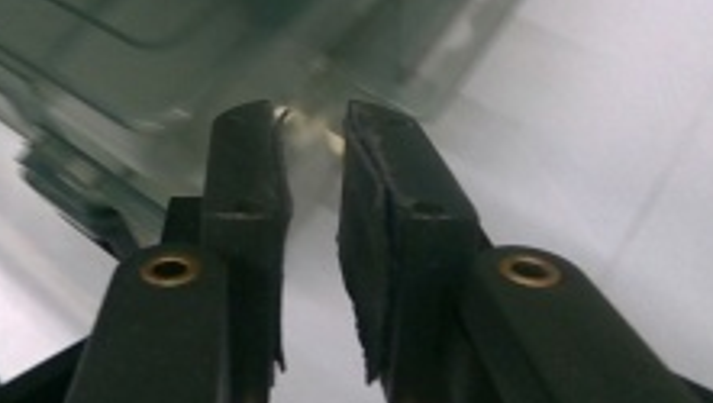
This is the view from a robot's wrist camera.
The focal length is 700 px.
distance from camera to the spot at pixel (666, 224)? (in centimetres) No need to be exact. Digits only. 16
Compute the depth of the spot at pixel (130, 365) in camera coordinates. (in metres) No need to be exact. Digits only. 0.06
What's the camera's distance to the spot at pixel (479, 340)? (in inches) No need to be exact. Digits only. 3
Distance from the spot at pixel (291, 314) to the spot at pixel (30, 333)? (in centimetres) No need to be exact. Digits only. 6
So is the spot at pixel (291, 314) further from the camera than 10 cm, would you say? yes
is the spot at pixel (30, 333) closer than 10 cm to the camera no
